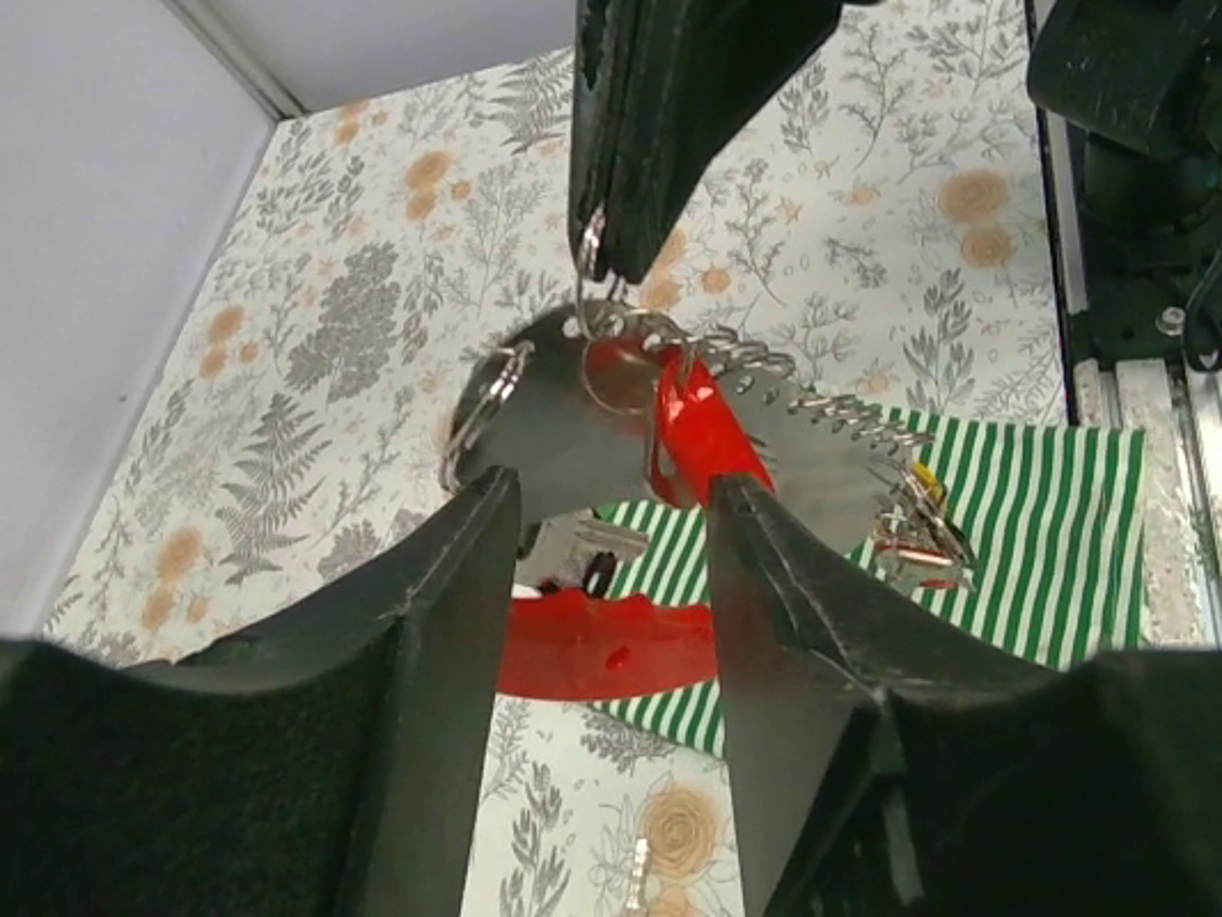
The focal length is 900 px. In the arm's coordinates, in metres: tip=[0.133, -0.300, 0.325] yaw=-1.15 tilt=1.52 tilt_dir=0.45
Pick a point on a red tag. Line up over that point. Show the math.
Red tag: pixel (702, 436)
Spot straight below the gripper: (885, 819)
Offset right in the picture ≈ 0.014 m (measured in the arm's xy plane; from this camera angle, the point appears left of the landing spot)
Offset up in the picture ≈ 0.016 m
Picture right, in the arm's axes = (cos(yaw), sin(yaw)) = (cos(-1.15), sin(-1.15)) = (0.408, -0.913)
Picture up, in the arm's axes = (-sin(yaw), cos(yaw)) = (0.913, 0.408)
Move = offset right × picture right + offset up × picture up = 0.014 × (0.408, -0.913) + 0.016 × (0.913, 0.408) = (0.020, -0.006) m
New position = tip + move = (0.133, -0.300) + (0.020, -0.006) = (0.153, -0.306) m
Length of the move = √(0.020² + (-0.006)²) = 0.021 m
Already lined up (within 0.02 m)? 0.021 ≥ 0.02, so no
